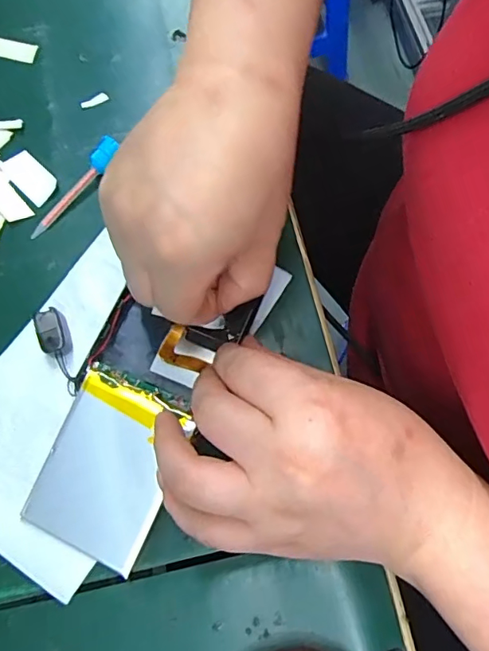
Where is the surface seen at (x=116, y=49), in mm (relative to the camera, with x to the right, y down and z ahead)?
(-89, -192, 346)

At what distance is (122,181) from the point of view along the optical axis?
20.4cm

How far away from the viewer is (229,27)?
0.643 feet

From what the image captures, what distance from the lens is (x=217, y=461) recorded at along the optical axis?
202 millimetres

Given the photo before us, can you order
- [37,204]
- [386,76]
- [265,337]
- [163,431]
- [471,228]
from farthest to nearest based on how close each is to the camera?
[386,76]
[37,204]
[265,337]
[163,431]
[471,228]

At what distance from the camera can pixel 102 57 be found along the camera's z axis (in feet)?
1.123

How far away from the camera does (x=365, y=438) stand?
191 mm

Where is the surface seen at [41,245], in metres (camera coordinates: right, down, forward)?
(-0.121, -0.048, 0.296)

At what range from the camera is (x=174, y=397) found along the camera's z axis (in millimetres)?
258

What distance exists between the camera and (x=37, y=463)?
0.828 ft

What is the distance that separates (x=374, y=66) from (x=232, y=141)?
120.3 cm

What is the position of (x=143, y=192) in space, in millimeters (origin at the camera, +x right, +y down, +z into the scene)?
(-40, -53, 198)

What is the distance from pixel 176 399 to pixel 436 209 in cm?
15.3

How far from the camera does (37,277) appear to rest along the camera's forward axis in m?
0.289

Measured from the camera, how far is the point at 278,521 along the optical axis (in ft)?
0.636

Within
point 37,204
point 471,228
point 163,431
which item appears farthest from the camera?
point 37,204

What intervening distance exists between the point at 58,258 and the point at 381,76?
1187 millimetres

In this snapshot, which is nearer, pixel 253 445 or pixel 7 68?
pixel 253 445

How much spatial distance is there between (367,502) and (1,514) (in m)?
0.178

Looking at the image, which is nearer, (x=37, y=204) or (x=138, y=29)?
(x=37, y=204)

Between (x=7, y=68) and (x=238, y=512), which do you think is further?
(x=7, y=68)

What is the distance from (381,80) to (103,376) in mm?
1242

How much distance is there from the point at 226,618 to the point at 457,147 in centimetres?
22.9
